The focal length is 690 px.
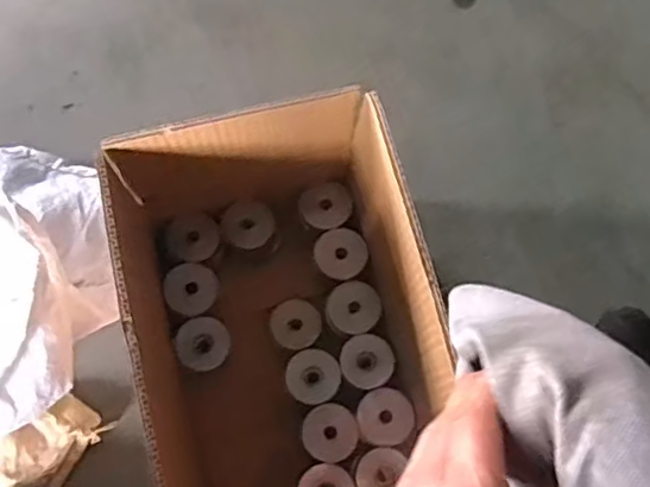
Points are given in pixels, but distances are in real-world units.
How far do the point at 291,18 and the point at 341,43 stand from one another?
0.225 feet

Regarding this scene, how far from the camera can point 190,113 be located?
0.717 m

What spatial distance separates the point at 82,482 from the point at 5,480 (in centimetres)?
6.9

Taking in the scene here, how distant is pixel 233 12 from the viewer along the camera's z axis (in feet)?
2.518

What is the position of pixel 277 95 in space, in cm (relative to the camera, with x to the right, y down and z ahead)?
(-5.0, -15.4, 72.0)

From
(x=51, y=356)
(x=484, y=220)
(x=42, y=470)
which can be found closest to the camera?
(x=51, y=356)

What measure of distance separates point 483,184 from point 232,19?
328 millimetres

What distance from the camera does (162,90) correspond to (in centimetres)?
73.5

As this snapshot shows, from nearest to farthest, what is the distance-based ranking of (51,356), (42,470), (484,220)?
(51,356), (42,470), (484,220)

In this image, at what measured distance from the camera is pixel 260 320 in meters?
0.655

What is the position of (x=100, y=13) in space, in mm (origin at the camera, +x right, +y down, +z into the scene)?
(-253, -259, 774)

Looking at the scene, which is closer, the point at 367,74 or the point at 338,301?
the point at 338,301

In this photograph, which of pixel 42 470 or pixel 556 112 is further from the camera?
pixel 556 112

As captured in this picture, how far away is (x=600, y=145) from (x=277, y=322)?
39.6cm

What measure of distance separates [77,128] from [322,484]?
0.446 m

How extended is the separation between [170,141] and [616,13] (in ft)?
1.863

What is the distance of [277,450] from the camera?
1.968ft

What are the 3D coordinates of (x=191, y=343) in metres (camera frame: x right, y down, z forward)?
(-0.115, 0.087, 0.597)

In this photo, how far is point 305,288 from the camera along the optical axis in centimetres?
67.2

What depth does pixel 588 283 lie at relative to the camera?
2.167 ft

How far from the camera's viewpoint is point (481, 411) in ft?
0.945

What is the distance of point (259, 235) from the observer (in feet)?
2.079

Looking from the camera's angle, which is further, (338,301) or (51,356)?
(338,301)
